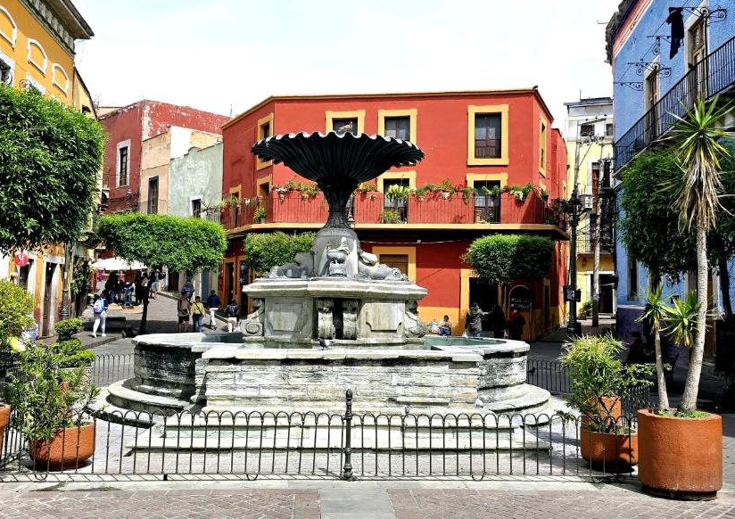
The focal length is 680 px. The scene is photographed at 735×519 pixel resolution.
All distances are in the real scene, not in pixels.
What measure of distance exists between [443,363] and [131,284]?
118 ft

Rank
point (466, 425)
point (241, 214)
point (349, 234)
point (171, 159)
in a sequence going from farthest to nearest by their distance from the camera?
point (171, 159), point (241, 214), point (349, 234), point (466, 425)

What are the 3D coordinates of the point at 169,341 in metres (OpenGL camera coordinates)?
(-3.03, -1.25, -10.28)

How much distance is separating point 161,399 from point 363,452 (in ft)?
11.1

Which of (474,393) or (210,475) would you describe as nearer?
(210,475)

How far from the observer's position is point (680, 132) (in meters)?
7.71

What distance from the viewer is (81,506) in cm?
557

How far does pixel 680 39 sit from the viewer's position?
19.4 meters

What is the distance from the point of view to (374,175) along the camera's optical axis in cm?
1137

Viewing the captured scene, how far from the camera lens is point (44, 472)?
21.4 ft

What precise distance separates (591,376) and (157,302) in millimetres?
32856

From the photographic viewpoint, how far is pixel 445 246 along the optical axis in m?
28.2

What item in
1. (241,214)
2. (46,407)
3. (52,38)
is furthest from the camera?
(241,214)

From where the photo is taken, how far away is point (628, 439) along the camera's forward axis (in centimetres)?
696

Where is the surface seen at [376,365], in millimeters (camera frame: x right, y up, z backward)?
(112, -1291, -8318)

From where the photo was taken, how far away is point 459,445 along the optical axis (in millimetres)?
7485

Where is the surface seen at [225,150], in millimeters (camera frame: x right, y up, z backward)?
(-7414, 5693, -35052)

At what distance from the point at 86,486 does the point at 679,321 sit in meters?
5.83

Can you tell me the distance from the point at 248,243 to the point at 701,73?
15788 millimetres

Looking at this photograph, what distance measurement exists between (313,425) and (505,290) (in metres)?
21.1

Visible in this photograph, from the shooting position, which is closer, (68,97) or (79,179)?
(79,179)

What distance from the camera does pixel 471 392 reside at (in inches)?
331

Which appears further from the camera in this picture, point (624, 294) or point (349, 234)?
point (624, 294)
